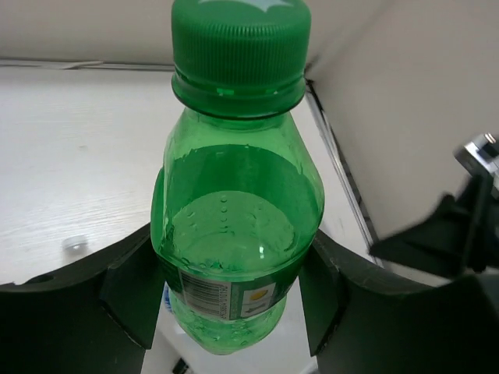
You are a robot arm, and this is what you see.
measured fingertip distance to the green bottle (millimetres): 58
